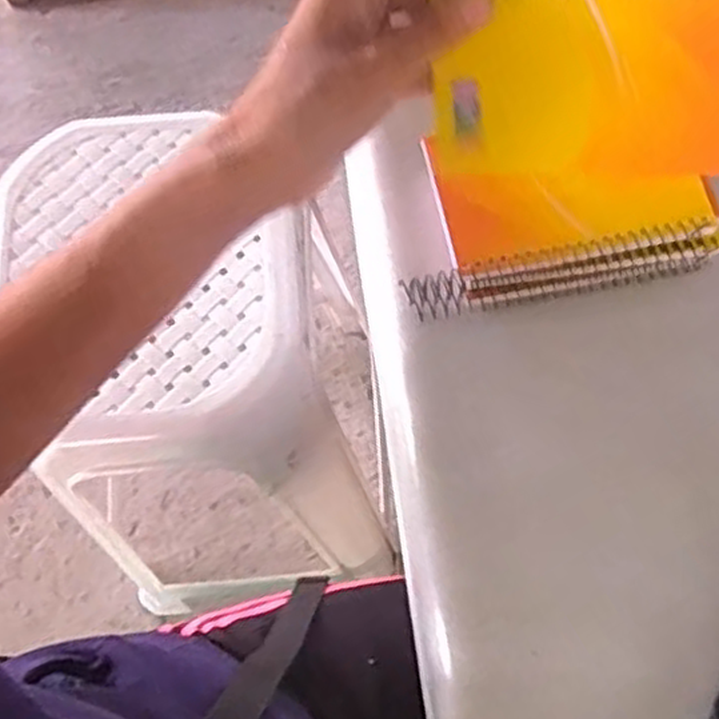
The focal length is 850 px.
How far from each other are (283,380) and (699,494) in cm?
39.6

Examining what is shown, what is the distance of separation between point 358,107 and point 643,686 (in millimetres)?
272

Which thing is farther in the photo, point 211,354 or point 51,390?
point 211,354

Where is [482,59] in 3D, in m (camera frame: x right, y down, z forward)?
(0.053, -0.127, 0.369)

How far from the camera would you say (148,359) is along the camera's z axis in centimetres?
71.4

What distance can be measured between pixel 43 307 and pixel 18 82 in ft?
4.339

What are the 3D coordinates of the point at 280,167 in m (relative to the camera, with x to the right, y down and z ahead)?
(-0.029, -0.073, 0.337)

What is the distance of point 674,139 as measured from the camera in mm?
360

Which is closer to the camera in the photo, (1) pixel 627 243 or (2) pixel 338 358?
(1) pixel 627 243

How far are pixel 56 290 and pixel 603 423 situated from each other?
253 millimetres

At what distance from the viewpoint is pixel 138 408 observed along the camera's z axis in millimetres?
699

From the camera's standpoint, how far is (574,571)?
0.381m

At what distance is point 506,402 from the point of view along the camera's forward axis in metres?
0.419

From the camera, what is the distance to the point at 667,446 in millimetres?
400

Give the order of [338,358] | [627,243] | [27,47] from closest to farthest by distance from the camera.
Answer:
[627,243], [338,358], [27,47]

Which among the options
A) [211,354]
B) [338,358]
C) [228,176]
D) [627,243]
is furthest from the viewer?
[338,358]

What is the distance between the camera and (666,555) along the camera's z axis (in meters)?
0.375

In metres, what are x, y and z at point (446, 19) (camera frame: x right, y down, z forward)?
(0.037, -0.140, 0.362)

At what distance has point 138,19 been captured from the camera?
155.2cm

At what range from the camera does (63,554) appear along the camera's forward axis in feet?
3.924

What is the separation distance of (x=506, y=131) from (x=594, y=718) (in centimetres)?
26.4

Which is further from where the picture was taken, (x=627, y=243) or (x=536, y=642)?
(x=627, y=243)

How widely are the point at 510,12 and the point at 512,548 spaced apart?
0.234 m
